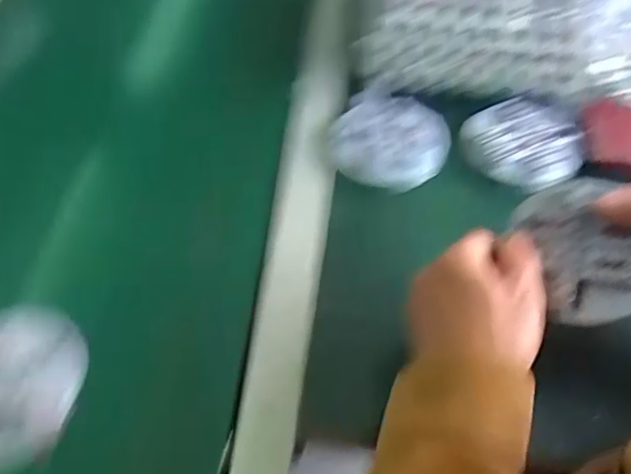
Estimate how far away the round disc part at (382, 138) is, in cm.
56.1
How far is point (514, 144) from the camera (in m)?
0.555
